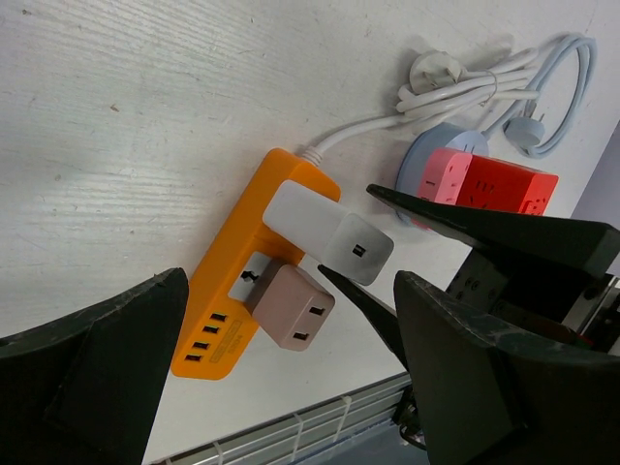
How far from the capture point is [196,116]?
0.211 m

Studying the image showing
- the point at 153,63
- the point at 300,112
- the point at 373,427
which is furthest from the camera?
the point at 373,427

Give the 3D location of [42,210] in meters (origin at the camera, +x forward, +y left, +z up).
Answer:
(0.184, 0.128, 0.012)

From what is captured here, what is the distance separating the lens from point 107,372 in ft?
0.303

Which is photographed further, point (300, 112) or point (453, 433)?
point (300, 112)

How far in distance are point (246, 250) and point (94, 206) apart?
0.086 metres

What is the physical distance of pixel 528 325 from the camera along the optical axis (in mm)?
165

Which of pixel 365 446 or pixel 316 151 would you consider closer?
pixel 316 151

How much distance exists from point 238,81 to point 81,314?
0.532 ft

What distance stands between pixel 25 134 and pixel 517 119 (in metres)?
0.430

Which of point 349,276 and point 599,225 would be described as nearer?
point 599,225

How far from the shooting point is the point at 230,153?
232 millimetres

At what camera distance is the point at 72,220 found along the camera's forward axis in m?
0.194

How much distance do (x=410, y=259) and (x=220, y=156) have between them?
0.834 feet

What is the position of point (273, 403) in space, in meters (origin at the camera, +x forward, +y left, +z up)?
(0.369, 0.028, -0.163)

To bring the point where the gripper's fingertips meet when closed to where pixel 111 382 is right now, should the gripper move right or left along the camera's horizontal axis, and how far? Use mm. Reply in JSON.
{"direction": "left", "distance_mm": 43}

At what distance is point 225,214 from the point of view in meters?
0.248

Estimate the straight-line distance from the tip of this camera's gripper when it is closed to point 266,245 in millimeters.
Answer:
90

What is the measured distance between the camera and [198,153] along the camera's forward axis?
8.67 inches

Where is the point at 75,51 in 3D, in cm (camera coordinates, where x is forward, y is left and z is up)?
(16.7, 10.1, 8.2)

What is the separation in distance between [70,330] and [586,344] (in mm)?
177

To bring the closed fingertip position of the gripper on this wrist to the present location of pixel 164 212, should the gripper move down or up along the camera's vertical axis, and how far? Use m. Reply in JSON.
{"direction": "up", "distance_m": 0.031}

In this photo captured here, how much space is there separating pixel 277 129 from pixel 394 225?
6.70 inches

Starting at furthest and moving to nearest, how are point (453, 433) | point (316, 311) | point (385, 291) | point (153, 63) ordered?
point (385, 291)
point (316, 311)
point (153, 63)
point (453, 433)

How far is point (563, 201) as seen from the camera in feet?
2.067

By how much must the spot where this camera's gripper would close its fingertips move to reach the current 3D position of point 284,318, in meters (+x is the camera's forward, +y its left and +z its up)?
(0.072, 0.005, -0.031)

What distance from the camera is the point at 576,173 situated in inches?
24.10
